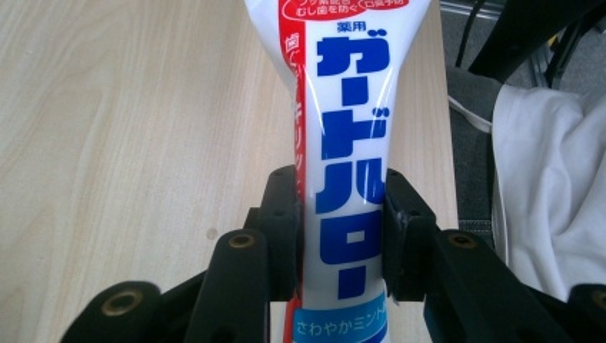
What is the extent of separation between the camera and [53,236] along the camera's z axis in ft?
0.53

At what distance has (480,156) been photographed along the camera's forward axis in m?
0.28

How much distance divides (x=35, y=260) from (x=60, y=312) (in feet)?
0.10

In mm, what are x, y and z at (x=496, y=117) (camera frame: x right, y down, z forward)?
(176, -49, 281)

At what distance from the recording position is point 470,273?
5.7cm

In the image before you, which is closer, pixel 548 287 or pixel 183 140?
pixel 183 140

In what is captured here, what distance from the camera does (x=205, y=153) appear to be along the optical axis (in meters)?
0.19

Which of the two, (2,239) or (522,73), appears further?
(522,73)

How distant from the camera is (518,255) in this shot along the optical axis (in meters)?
0.23

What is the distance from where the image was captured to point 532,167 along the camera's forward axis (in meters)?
0.25

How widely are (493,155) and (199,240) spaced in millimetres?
249

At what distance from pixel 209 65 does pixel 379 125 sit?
167mm

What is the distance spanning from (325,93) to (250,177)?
0.12 metres

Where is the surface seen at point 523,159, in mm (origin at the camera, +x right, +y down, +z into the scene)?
(189, -11, 263)

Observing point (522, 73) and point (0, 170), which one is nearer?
point (0, 170)

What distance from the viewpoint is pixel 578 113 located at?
0.28 m

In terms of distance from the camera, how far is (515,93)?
11.71 inches
